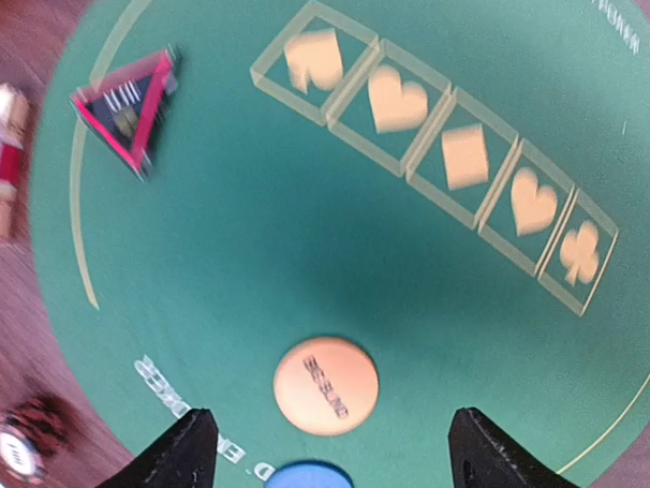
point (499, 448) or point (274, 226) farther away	Point (274, 226)
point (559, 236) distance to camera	173 mm
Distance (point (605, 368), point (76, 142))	343 mm
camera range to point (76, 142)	164 mm
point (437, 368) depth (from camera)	169 mm
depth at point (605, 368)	173 mm
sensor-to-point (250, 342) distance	166 mm
